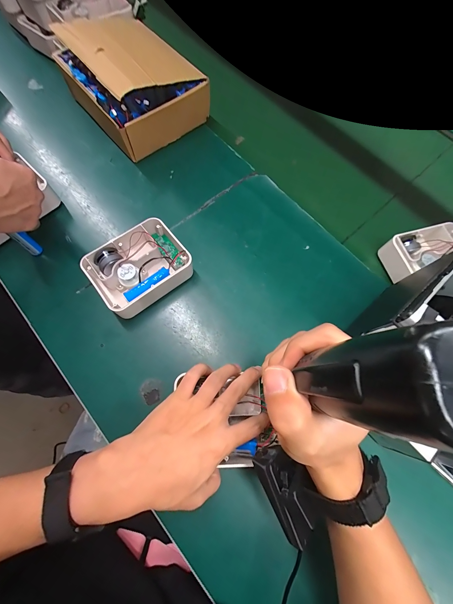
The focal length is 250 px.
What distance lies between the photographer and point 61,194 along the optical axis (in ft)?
1.309

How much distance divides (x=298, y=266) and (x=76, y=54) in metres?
0.477

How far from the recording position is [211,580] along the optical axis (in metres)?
0.269

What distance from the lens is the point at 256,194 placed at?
0.427 meters

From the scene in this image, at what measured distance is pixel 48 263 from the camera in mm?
383

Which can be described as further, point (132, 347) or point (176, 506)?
point (132, 347)

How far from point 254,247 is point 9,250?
379 millimetres

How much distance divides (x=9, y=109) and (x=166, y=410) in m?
0.666

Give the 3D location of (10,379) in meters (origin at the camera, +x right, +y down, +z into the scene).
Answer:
(-0.403, 0.145, 0.460)

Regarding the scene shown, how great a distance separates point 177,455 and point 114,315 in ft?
0.697

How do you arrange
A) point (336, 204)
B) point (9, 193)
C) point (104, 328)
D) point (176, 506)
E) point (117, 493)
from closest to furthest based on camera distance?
point (117, 493) < point (176, 506) < point (9, 193) < point (104, 328) < point (336, 204)

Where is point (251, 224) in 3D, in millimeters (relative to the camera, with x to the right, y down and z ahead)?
(43, -131, 415)

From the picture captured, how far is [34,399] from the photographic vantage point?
1175 mm

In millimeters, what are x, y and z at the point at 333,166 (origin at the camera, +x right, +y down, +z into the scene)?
(209, -264, 479)

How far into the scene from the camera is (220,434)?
0.247 meters

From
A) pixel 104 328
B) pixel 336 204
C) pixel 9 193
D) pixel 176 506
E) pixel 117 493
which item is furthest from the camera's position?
pixel 336 204

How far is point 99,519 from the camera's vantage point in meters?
0.201

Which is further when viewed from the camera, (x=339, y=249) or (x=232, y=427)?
(x=339, y=249)

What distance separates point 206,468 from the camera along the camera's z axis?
0.234 meters

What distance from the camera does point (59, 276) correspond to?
1.225ft

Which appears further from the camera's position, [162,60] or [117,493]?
[162,60]

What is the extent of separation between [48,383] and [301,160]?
29.45 inches

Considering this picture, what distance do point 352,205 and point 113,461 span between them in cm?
54.9
